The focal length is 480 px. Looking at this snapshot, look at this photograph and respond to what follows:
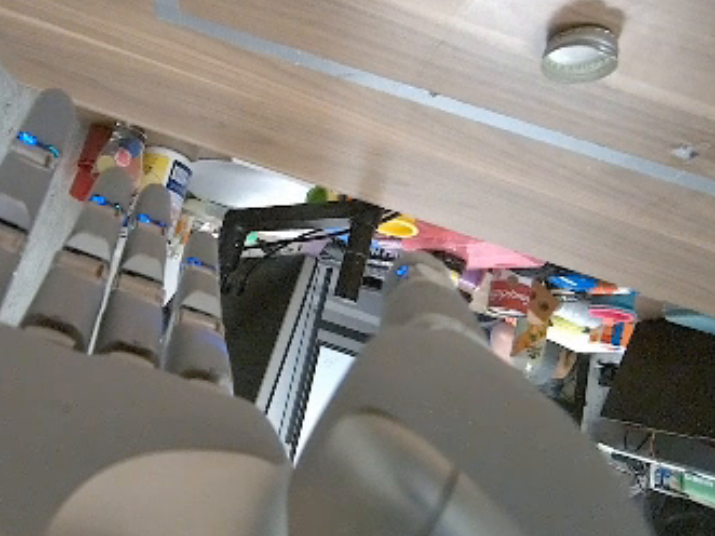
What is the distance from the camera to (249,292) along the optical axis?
0.895 meters

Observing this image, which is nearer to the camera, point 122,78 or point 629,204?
point 122,78

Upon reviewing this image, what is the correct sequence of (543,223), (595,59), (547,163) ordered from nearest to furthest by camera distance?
1. (595,59)
2. (547,163)
3. (543,223)

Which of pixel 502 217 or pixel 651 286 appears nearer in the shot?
pixel 502 217

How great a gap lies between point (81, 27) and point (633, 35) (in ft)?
1.383

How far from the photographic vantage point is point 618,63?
1.108ft

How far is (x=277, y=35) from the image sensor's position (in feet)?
1.211

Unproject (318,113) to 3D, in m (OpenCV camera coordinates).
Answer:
(-0.041, -0.140, 0.474)

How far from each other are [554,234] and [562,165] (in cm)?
17.1

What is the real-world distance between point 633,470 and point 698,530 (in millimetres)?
232

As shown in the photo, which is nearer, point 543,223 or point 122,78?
point 122,78

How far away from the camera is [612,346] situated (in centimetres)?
128.7

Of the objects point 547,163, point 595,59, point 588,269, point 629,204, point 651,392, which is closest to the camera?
point 595,59

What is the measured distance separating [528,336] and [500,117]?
2.831ft

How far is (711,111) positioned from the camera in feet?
1.296

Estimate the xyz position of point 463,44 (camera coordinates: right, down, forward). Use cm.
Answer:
(6.6, -14.2, 35.7)

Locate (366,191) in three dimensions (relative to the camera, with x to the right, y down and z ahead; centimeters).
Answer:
(0.4, -9.0, 63.2)

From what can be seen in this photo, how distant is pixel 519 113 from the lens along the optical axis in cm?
42.7

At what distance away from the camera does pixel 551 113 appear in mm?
421

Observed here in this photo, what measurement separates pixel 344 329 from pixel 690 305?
1.464 meters

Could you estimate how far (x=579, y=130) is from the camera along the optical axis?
43.9 centimetres

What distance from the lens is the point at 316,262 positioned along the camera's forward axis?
2.771ft

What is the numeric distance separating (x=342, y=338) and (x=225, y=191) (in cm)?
125.9
